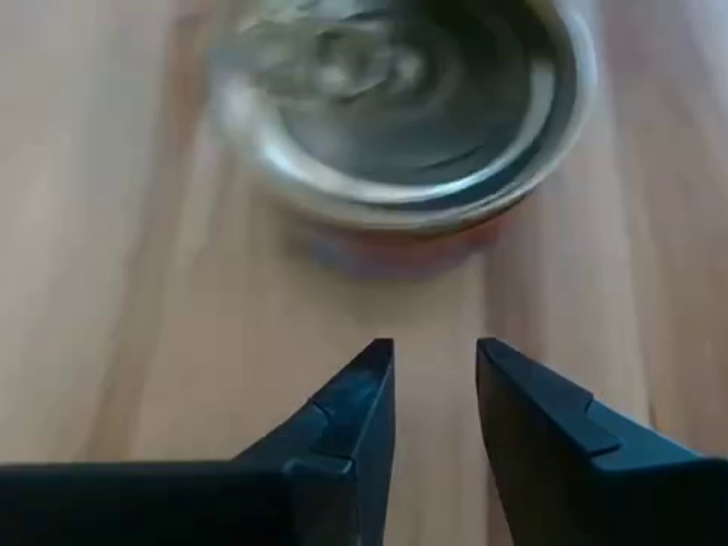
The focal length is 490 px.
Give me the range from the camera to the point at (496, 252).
14.0cm
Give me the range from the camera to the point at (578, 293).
13.5cm
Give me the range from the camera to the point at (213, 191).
14.9cm
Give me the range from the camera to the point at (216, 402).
12.6cm
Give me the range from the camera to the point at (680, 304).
13.3cm
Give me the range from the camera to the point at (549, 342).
13.1cm
